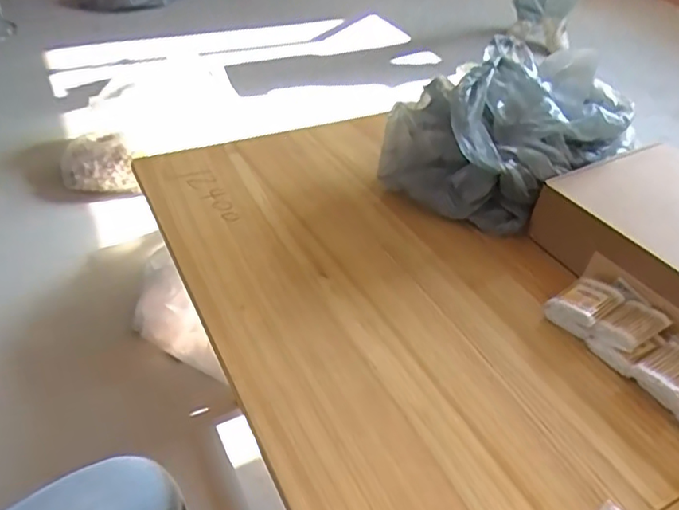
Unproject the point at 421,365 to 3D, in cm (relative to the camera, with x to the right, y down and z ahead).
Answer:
(8.8, 11.9, 61.3)

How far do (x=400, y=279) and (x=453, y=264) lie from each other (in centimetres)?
10.4

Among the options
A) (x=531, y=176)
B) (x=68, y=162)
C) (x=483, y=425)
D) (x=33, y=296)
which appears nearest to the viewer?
(x=483, y=425)

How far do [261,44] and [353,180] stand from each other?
1.499 metres

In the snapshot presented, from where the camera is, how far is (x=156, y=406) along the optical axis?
1137 mm

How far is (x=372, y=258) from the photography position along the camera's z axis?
30.22 inches

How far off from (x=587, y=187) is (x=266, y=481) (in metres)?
0.725

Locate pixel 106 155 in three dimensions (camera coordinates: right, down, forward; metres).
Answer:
(-0.652, -0.277, 1.592)

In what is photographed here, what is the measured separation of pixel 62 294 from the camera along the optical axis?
1364 millimetres

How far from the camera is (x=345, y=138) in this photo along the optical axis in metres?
0.972

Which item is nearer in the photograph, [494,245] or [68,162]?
[494,245]

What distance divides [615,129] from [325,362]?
540 mm

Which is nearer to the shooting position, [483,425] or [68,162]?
[483,425]

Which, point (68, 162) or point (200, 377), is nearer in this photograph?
point (200, 377)

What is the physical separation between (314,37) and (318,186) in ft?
5.663

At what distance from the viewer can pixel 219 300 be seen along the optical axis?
68.0 centimetres

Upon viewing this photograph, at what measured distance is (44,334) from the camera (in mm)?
1313

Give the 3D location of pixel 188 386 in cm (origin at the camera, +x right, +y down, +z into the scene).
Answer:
(-30.8, 26.8, 116.2)

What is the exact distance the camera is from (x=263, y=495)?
1.005 metres

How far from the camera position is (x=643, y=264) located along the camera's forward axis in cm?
67.8

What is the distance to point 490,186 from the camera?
2.578 feet

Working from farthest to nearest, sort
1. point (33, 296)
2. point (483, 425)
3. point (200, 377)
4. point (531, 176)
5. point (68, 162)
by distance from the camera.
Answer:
point (68, 162) → point (33, 296) → point (200, 377) → point (531, 176) → point (483, 425)

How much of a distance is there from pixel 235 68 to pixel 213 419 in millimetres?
1410
